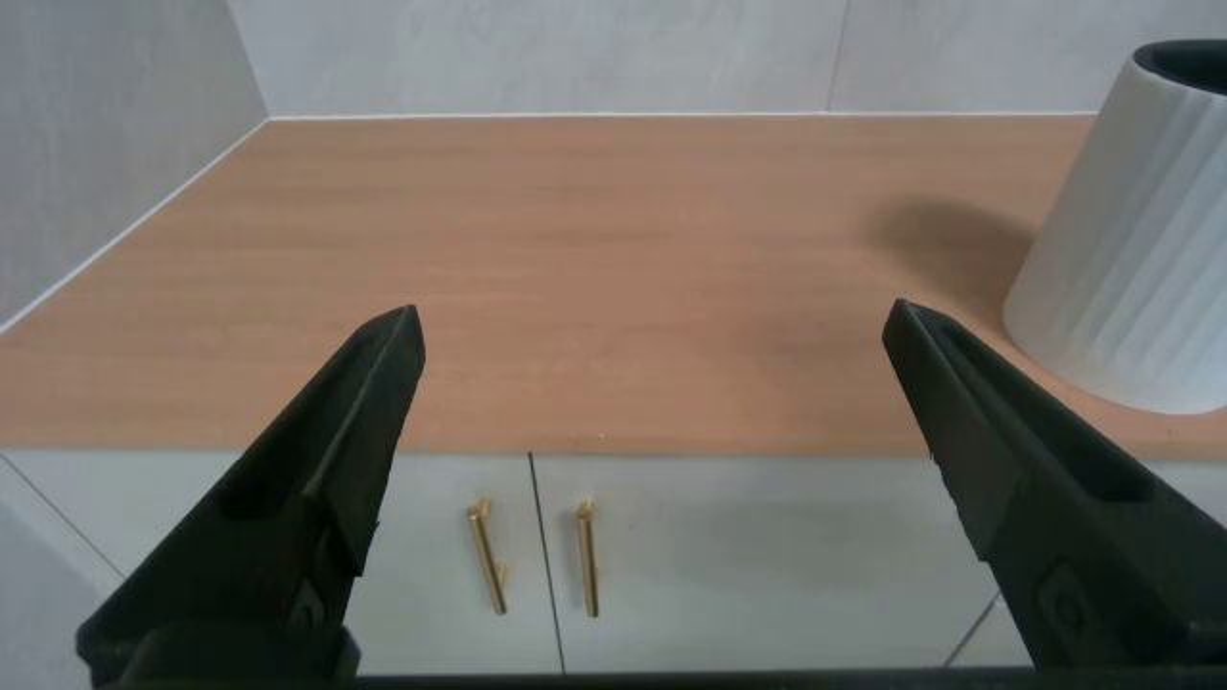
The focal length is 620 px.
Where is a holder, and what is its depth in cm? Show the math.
Location: (1132, 250)
Edge pixels: (1114, 81), (1114, 401)
Size in pixels = 401 - 81 = 320 px
Real size ≈ 20.9 cm
Distance = focal length × real size / size in pixels = 620 × 20.9 / 320 = 40.5 cm
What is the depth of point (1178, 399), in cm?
41.1
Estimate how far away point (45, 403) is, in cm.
43.0
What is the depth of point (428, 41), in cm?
81.2
